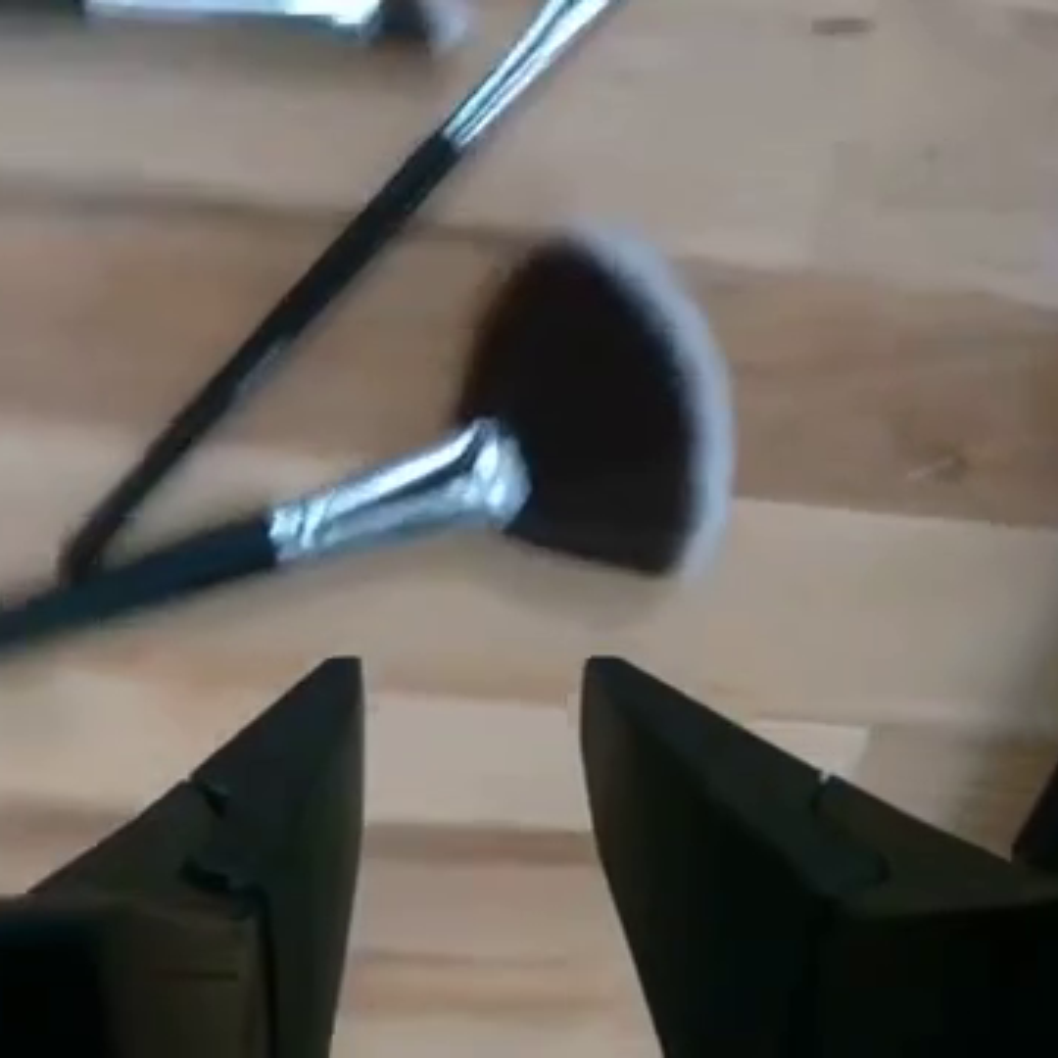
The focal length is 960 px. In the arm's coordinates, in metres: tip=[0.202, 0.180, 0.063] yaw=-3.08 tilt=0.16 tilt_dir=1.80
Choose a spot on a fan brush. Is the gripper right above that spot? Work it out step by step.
Fan brush: at (318, 530)
Going straight down, the gripper lands at: (443, 445)
Error right in the image: about -0.023 m
Error up in the image: about -0.015 m
Image right, in the arm's axes = (cos(yaw), sin(yaw)) = (cos(-3.08), sin(-3.08)) = (-0.998, -0.062)
Image up, in the arm's axes = (-sin(yaw), cos(yaw)) = (0.062, -0.998)
Move = error right * image right + error up * image up = -0.023 * (-0.998, -0.062) + (-0.015) * (0.062, -0.998) = (0.022, 0.016) m
Goal = tip + move = (0.202, 0.180) + (0.022, 0.016) = (0.224, 0.196) m
Length of the move = sqrt(0.022^2 + 0.016^2) = 0.027 m
Lined up (within 0.02 m)? 0.027 >= 0.02, so no
